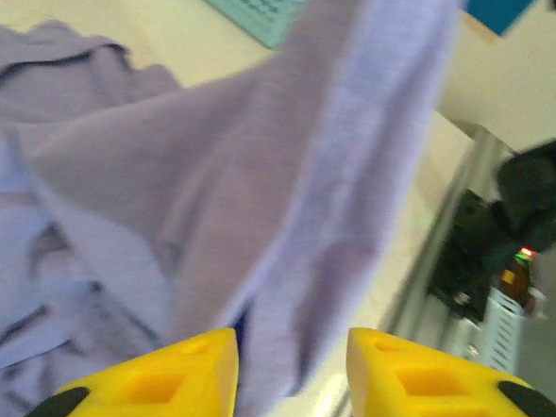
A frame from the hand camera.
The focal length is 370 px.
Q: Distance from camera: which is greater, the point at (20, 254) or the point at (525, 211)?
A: The point at (525, 211)
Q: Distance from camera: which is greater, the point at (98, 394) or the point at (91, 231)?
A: The point at (91, 231)
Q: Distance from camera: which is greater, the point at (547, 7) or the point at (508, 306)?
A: The point at (547, 7)
